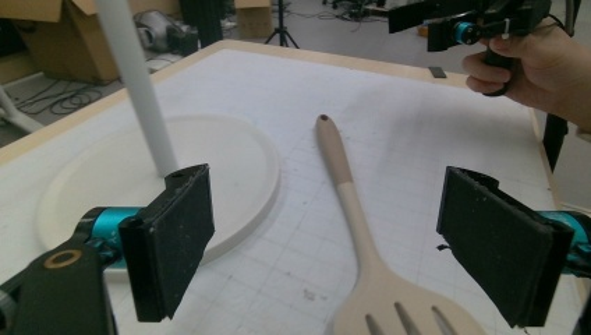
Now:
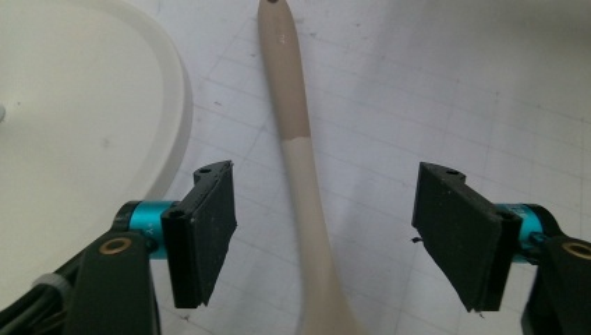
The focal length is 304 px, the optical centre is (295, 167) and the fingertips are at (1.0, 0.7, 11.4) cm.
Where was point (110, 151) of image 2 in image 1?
[239, 188]
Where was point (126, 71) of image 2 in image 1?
[244, 150]
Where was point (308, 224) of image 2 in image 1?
[357, 229]
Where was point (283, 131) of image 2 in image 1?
[336, 181]
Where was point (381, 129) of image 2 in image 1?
[395, 183]
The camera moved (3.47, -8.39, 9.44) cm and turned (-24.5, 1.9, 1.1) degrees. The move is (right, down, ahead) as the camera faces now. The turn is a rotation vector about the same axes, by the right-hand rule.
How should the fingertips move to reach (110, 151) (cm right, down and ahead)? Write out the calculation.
In image 1: (239, 188)
Lens distortion: small
Corrected for the turn = (239, 188) rotated by (24.5, -1.9, -1.1) degrees = (223, 54)
Parallax in x = 223 - 110 = 113 px
Pixels from centre = 223 - 295 = -72 px
Depth = (focal length × move right - pixels from centre × move ahead) / parallax = (304 × 3.47 - (-72) × 9.44) / 113 = (1054.88 - (-679.68)) / 113 = 1734.56 / 113 = 15.4 cm
Right of the camera = (x - centre x) × depth / focal length = (110 - 295) × 15.4 / 304 = -9.4 cm
Down from the camera = (y - centre y) × depth / focal length = (151 - 167) × 15.4 / 304 = -0.8 cm
From the fingertips = (right, down, depth) - fingertips = (-9.4, -0.8, 15.4) - (1.0, 0.7, 11.4) = (-10.4, -1.5, 4.0) cm
Between the fingers? no
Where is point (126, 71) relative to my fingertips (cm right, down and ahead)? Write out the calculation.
In image 1: (244, 150)
Lens distortion: small
Corrected for the turn = (244, 150) rotated by (24.5, -1.9, -1.1) degrees = (224, 8)
Parallax in x = 224 - 126 = 98 px
Pixels from centre = 224 - 295 = -71 px
Depth = (focal length × move right - pixels from centre × move ahead) / parallax = (304 × 3.47 - (-71) × 9.44) / 98 = (1054.88 - (-670.24)) / 98 = 1725.12 / 98 = 17.6 cm
Right of the camera = (x - centre x) × depth / focal length = (126 - 295) × 17.6 / 304 = -9.8 cm
Down from the camera = (y - centre y) × depth / focal length = (71 - 167) × 17.6 / 304 = -5.6 cm
From the fingertips = (right, down, depth) - fingertips = (-9.8, -5.6, 17.6) - (1.0, 0.7, 11.4) = (-10.8, -6.3, 6.2) cm
Between the fingers? no
